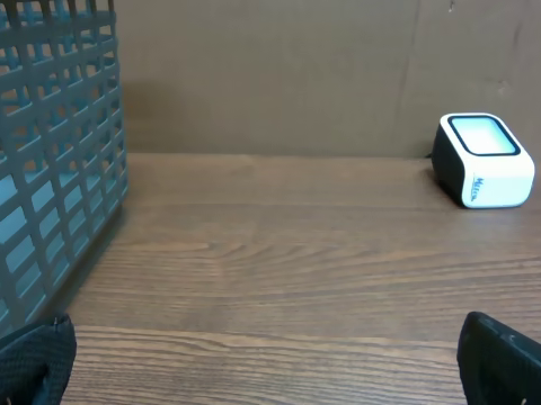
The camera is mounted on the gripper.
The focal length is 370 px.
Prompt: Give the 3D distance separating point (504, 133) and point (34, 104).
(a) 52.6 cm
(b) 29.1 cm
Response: a

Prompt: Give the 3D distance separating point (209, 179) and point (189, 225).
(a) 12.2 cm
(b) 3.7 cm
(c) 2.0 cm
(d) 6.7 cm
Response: a

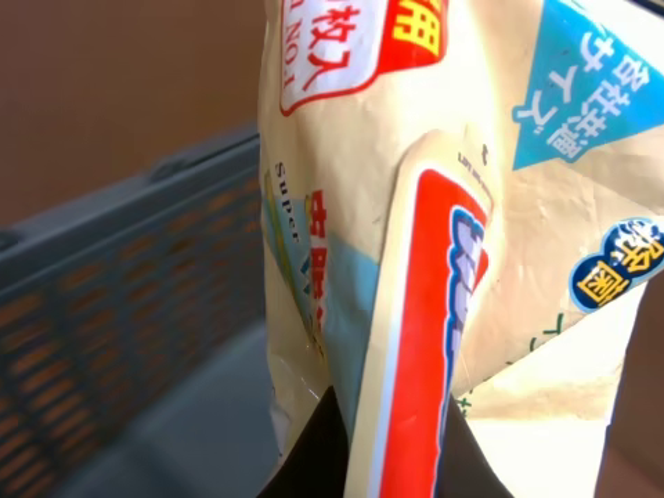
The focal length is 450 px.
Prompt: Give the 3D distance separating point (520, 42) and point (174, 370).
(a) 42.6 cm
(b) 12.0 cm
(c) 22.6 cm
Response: a

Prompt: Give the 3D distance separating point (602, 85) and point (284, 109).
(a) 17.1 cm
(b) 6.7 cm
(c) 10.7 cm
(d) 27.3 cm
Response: b

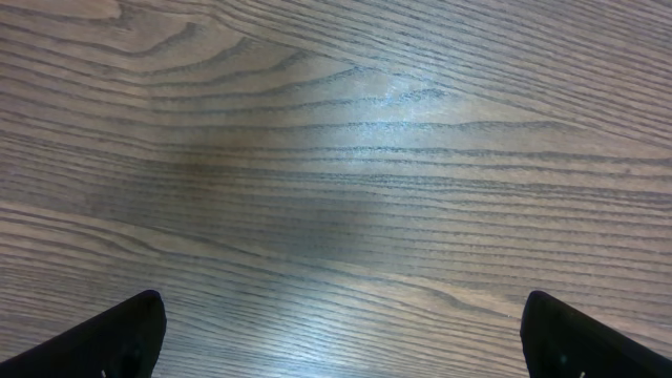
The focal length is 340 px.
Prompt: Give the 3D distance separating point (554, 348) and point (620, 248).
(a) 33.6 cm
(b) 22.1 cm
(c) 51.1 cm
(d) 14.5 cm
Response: b

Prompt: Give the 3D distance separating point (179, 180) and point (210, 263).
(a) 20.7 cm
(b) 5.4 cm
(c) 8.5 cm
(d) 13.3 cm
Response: b

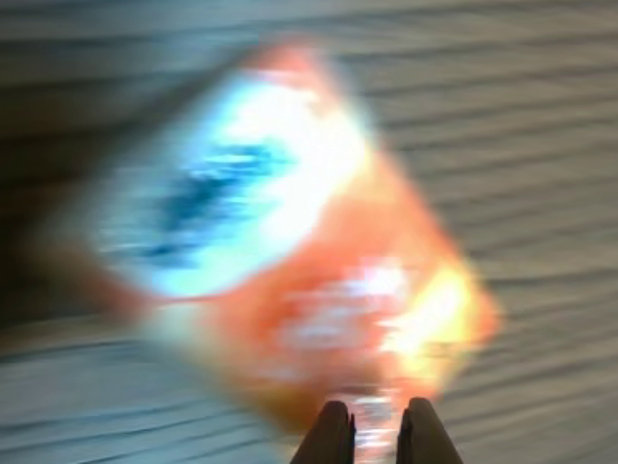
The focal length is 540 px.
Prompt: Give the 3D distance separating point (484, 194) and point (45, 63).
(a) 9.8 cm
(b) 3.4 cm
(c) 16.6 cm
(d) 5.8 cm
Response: a

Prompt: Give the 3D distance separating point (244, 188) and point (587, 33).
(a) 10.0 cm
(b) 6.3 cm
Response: a

